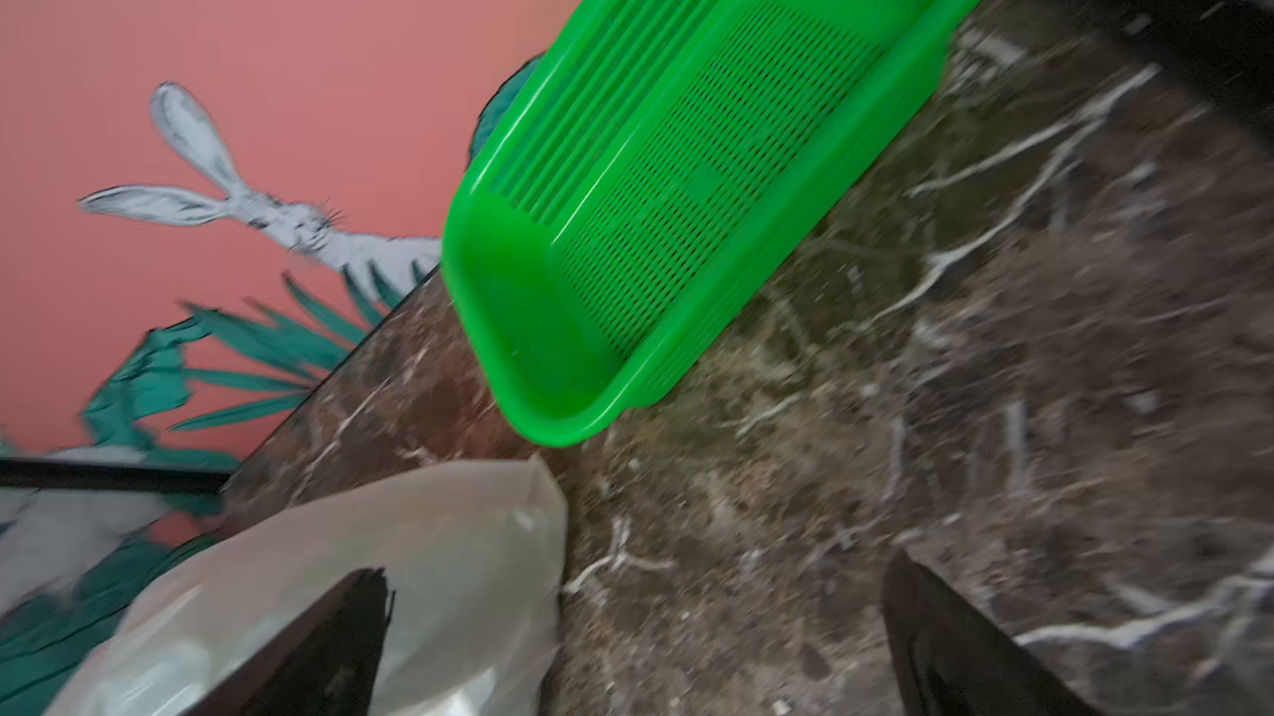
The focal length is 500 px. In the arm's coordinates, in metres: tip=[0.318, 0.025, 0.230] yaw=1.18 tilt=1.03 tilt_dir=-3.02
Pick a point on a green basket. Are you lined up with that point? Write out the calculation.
Green basket: pixel (745, 61)
Where the gripper would land if lowered straight down: (908, 552)
Gap right in the picture ≈ -0.056 m
Gap up in the picture ≈ 0.340 m
Picture right, in the arm's axes = (cos(yaw), sin(yaw)) = (cos(1.18), sin(1.18)) = (0.381, 0.925)
Picture up, in the arm's axes = (-sin(yaw), cos(yaw)) = (-0.925, 0.381)
Move = gap right × picture right + gap up × picture up = -0.056 × (0.381, 0.925) + 0.340 × (-0.925, 0.381) = (-0.336, 0.078) m
Goal = tip + move = (0.318, 0.025) + (-0.336, 0.078) = (-0.018, 0.103) m
Length of the move = √((-0.336)² + 0.078²) = 0.345 m
Lined up (within 0.02 m)? 0.345 ≥ 0.02, so no
